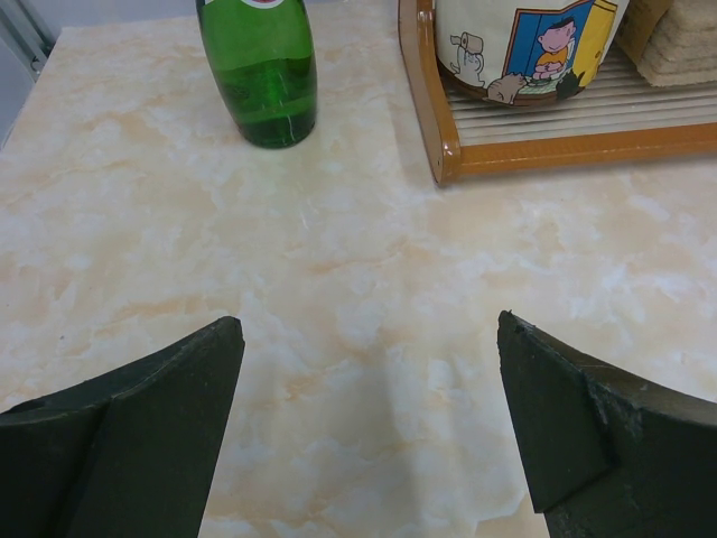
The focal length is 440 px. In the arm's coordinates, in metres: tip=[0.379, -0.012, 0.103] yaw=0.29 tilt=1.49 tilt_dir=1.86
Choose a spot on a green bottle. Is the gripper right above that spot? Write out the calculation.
Green bottle: at (258, 39)
Spot straight below the gripper: (375, 406)
Error right in the image ≈ -0.062 m
Error up in the image ≈ 0.179 m
Image right, in the arm's axes = (cos(yaw), sin(yaw)) = (cos(0.29), sin(0.29)) = (0.958, 0.286)
Image up, in the arm's axes = (-sin(yaw), cos(yaw)) = (-0.286, 0.958)
Move = error right × image right + error up × image up = -0.062 × (0.958, 0.286) + 0.179 × (-0.286, 0.958) = (-0.111, 0.154) m
New position = tip + move = (0.379, -0.012) + (-0.111, 0.154) = (0.268, 0.142) m
Length of the move = √((-0.111)² + 0.154²) = 0.190 m
Lined up (within 0.02 m)? 0.190 ≥ 0.02, so no
